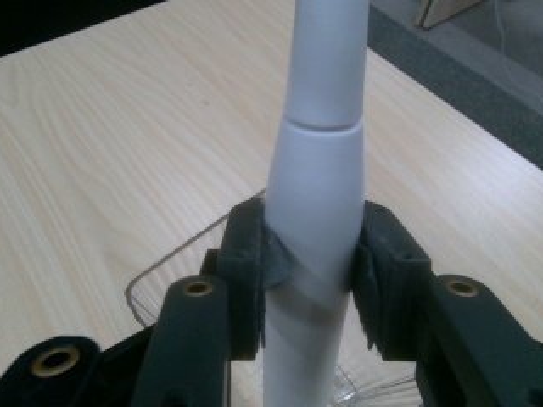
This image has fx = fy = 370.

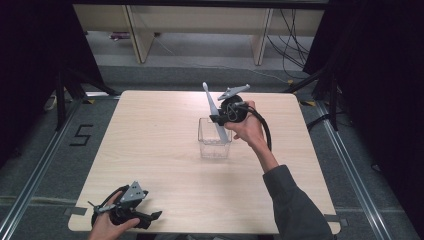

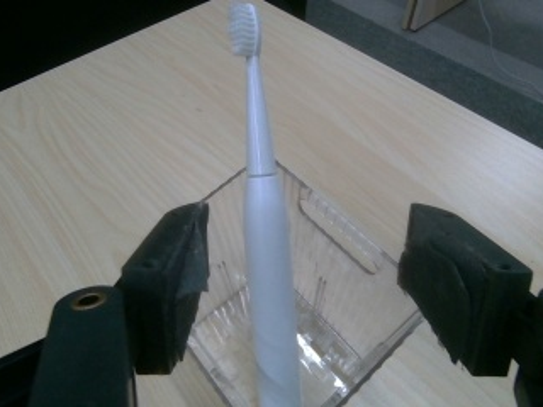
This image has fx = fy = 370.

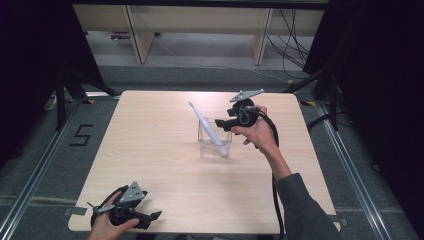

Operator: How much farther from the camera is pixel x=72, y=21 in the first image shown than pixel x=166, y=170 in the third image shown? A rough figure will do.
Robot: 12 centimetres
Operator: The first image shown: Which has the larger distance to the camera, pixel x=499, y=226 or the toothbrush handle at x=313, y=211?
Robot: pixel x=499, y=226
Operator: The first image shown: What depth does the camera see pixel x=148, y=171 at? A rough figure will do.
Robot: 32 centimetres
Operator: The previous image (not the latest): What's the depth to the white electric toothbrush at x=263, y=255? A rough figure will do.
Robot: 18 centimetres
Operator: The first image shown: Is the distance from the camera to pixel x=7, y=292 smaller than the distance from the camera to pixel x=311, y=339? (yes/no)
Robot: no
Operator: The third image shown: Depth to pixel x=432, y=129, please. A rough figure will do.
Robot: 37 centimetres
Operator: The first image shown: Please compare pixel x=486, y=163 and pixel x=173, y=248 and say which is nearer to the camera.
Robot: pixel x=173, y=248
